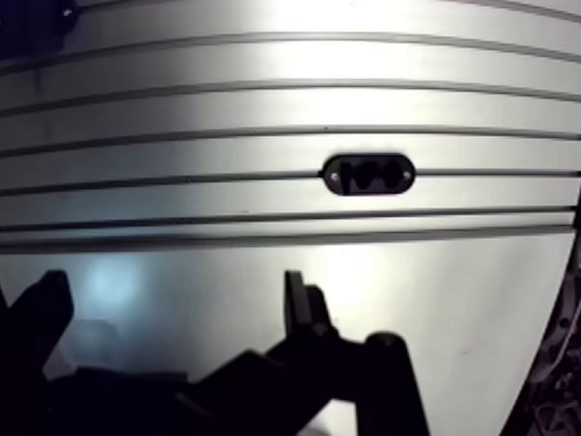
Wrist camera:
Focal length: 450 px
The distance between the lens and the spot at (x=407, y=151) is 480 mm.
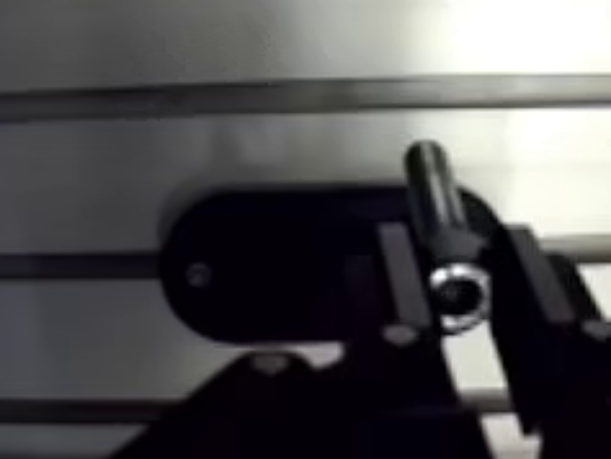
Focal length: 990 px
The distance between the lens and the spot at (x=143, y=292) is 301 mm.
